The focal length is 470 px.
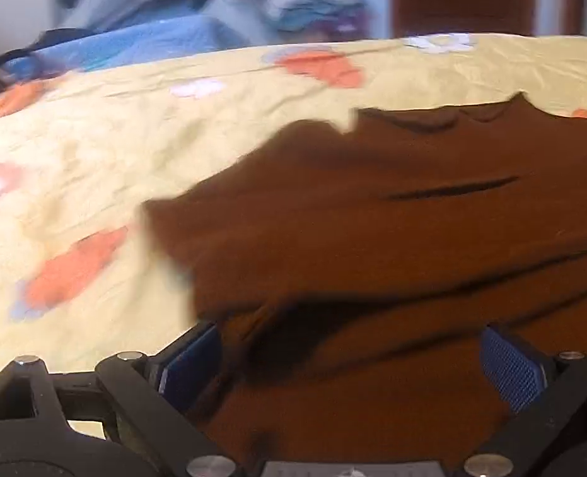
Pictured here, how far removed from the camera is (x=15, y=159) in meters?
0.41

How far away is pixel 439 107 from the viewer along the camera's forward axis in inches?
15.63

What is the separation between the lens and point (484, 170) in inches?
11.92

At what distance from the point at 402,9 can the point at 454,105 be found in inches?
77.97

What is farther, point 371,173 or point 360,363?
point 371,173

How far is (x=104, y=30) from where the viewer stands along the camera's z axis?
1.61 meters

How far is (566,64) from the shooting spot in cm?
48.7

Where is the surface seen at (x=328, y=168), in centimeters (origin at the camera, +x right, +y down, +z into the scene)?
(2.4, -4.7, 31.6)

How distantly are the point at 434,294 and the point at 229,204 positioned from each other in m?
0.14

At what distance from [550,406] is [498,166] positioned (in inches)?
10.59

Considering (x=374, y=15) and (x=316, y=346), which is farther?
(x=374, y=15)

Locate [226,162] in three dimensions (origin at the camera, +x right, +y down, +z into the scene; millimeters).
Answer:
(-52, -57, 354)

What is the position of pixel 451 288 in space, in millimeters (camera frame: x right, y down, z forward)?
(74, 24, 213)

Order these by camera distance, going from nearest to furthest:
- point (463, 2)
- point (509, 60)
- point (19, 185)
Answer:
1. point (19, 185)
2. point (509, 60)
3. point (463, 2)

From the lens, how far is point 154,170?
14.08 inches

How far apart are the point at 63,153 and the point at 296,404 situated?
0.35 meters

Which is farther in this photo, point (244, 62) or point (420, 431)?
point (244, 62)

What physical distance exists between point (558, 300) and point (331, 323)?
4.41 inches

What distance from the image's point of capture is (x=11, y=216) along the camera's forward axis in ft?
1.09

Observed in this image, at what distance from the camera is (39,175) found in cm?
38.0

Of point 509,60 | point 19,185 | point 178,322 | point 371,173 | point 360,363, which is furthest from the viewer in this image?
point 509,60

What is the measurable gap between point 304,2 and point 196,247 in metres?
1.76

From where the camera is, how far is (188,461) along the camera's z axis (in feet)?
0.21
